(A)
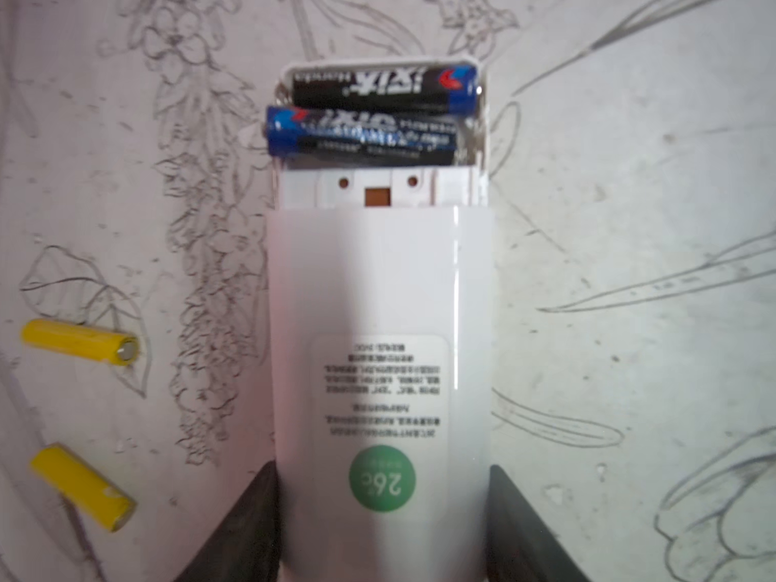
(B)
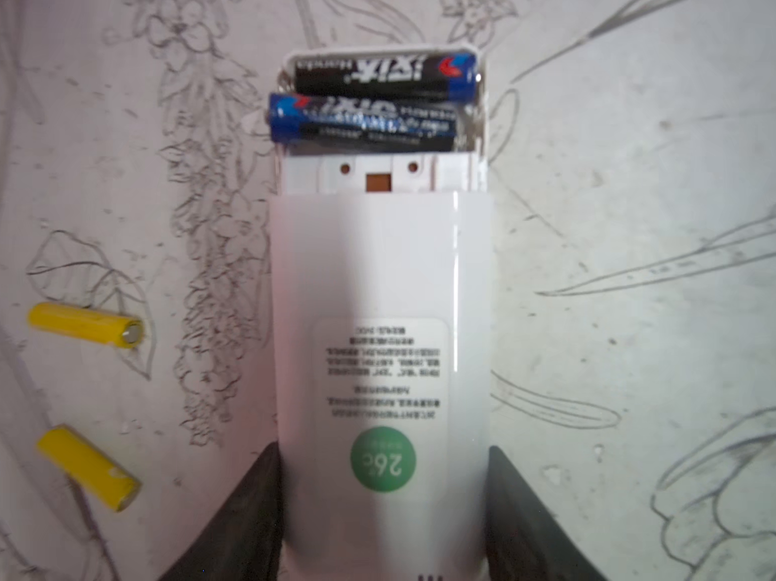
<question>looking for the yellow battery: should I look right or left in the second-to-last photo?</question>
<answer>left</answer>
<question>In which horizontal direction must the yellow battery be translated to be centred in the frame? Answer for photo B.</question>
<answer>right</answer>
